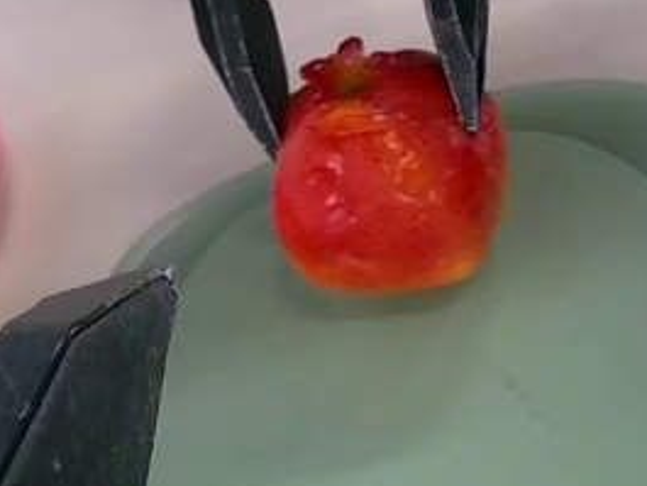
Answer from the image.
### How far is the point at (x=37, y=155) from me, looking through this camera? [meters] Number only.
0.376

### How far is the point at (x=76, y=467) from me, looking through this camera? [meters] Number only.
0.076

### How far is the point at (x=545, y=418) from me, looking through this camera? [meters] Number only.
0.231

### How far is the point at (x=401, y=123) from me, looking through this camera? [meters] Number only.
0.233

